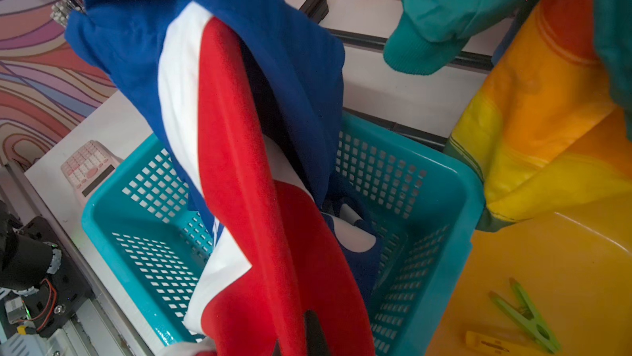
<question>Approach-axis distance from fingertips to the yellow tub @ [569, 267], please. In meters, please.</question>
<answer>Approx. 0.144 m.</answer>
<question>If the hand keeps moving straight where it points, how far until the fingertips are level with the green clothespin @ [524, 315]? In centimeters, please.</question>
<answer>The green clothespin @ [524, 315]: 11.5 cm.</answer>
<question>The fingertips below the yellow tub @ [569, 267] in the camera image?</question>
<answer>Yes.</answer>
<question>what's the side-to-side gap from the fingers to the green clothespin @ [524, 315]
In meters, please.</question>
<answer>It comes to 0.219 m right.</answer>
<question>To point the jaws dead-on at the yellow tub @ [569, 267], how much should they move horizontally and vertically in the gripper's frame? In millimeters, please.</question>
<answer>To line the gripper up with the yellow tub @ [569, 267] in its own frame, it should move 276 mm right and 112 mm down.</answer>
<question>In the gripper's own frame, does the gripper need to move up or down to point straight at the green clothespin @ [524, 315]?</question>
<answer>To aim directly at the green clothespin @ [524, 315], the end effector must shift, in its own frame, down.</answer>
